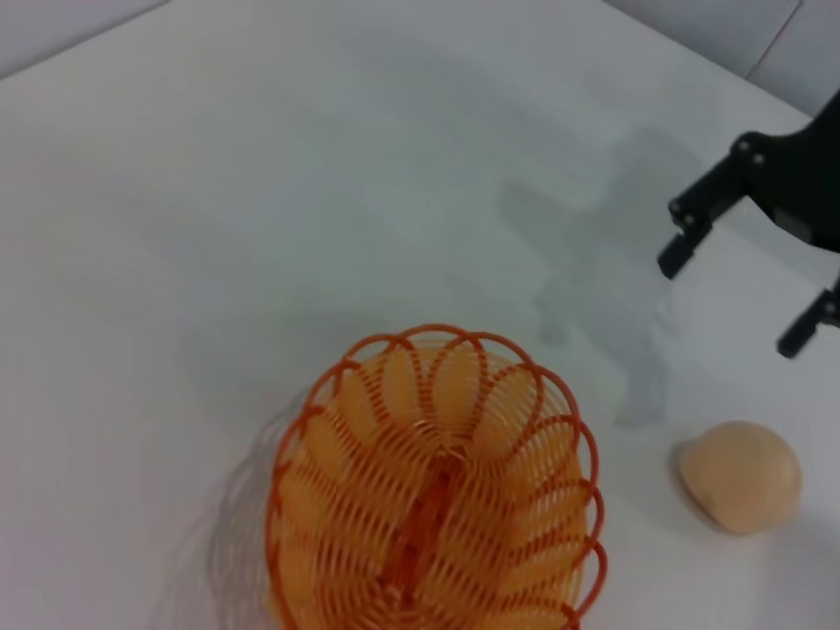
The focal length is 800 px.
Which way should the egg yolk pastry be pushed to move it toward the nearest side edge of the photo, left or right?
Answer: right
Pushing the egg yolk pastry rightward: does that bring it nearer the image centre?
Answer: no
